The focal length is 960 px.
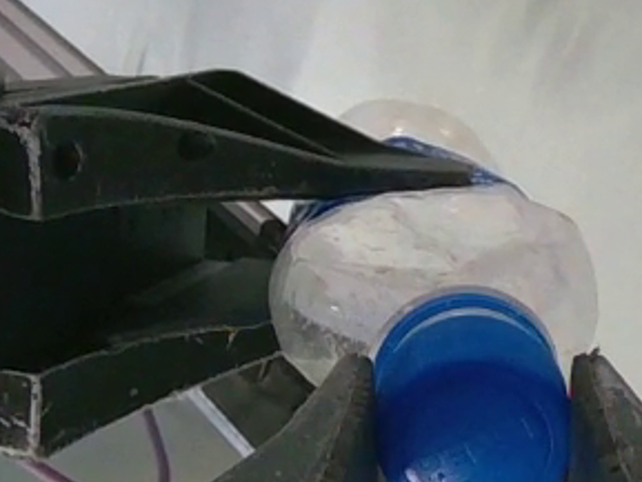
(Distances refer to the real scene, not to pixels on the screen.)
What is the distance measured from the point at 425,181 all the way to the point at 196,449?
0.378 meters

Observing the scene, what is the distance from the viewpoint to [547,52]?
1.256ft

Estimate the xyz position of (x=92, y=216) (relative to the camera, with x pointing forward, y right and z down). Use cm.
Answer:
(23.5, -5.2, -0.6)

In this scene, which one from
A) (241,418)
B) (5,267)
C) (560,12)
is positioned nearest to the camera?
(5,267)

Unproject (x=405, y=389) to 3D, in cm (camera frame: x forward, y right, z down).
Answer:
(13.8, 1.3, 2.2)

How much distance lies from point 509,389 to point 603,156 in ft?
0.829

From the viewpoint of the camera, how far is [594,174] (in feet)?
1.218

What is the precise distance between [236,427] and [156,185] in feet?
1.155

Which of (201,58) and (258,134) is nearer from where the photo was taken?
(258,134)

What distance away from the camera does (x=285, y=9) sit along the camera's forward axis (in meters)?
0.500

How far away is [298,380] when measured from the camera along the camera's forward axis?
504 millimetres

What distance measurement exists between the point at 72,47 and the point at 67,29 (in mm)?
13

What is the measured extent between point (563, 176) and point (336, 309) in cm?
20.1

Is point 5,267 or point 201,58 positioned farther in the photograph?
point 201,58

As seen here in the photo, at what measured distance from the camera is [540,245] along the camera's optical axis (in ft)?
0.656

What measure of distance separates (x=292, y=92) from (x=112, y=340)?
29.3cm

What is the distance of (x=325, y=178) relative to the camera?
239 millimetres

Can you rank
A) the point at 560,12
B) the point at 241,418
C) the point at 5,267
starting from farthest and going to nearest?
the point at 241,418, the point at 560,12, the point at 5,267

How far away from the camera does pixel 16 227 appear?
0.211 meters

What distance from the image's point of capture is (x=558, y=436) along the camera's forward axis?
0.447ft

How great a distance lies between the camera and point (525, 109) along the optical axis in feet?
1.293

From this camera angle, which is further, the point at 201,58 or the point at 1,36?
the point at 1,36

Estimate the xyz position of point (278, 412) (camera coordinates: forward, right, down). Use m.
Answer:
(0.522, -0.020, 0.092)
